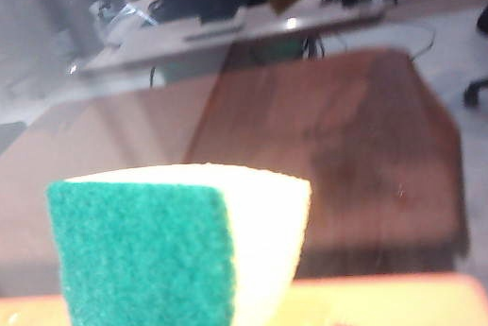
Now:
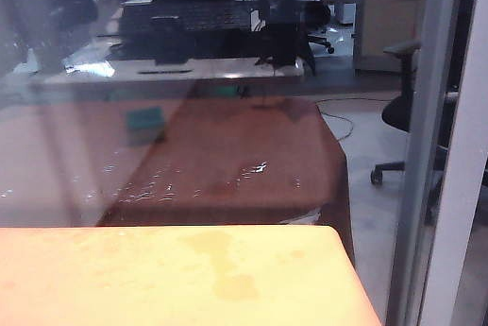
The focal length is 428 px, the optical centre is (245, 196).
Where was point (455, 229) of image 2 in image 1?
out of view
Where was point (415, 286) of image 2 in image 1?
out of view
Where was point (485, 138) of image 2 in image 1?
out of view
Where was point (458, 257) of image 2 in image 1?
out of view
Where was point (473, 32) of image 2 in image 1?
out of view
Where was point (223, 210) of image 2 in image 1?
[311, 253]
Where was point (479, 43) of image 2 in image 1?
out of view
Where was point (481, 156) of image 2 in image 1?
out of view
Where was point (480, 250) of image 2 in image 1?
out of view
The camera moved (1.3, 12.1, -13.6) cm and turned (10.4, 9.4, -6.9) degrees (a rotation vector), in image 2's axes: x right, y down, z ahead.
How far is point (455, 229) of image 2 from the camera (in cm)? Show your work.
In image 1: out of view, so can't triangulate
Depth ≈ 44.7 cm
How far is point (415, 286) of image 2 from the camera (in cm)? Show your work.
In image 1: out of view, so can't triangulate
Depth ≈ 62.2 cm
